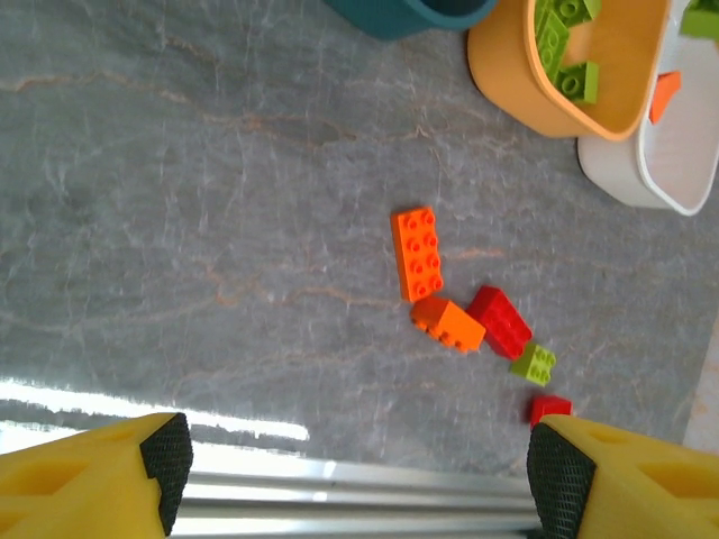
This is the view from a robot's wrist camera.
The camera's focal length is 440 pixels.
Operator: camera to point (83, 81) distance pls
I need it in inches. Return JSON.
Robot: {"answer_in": 8.0}
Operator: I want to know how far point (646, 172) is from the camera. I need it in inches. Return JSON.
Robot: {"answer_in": 14.5}
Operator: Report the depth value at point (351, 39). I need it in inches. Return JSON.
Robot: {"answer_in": 10.9}
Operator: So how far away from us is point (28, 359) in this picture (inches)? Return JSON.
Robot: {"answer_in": 8.0}
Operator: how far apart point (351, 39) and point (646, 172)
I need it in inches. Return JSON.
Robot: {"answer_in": 10.7}
